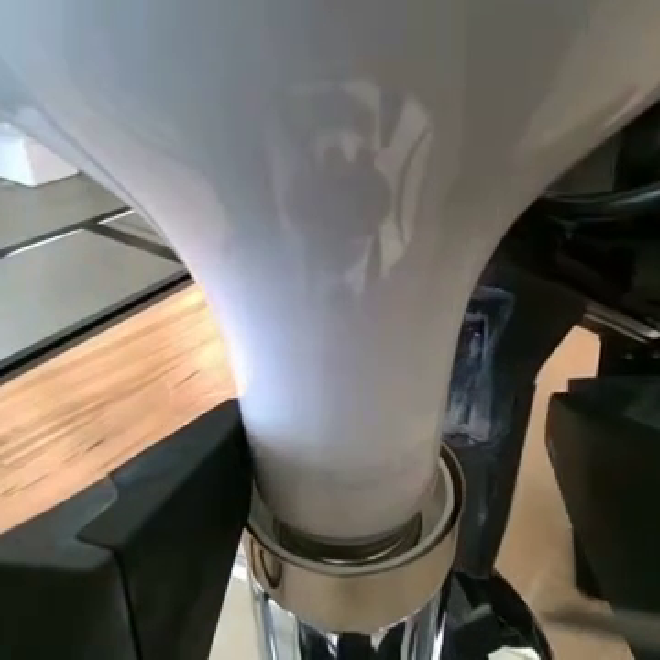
Question: Which direction along each gripper axis, and how far, to get the fingertips on the metal collar @ (352, 591)? Round it.
Answer: Left 1 centimetre, down 2 centimetres, back 2 centimetres.

